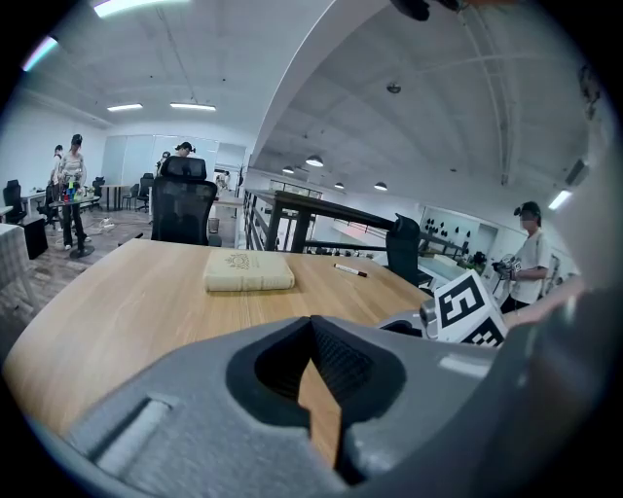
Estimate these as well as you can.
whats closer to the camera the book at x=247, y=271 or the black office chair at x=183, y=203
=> The book, I think.
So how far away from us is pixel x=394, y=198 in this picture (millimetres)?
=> Roughly 6009 millimetres.
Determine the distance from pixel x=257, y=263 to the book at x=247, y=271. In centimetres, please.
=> It's about 5.6 centimetres.
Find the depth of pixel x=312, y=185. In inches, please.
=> 265.2 inches from the camera.
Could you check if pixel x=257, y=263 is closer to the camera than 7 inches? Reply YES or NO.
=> NO
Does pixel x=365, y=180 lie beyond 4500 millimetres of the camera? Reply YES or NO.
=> YES
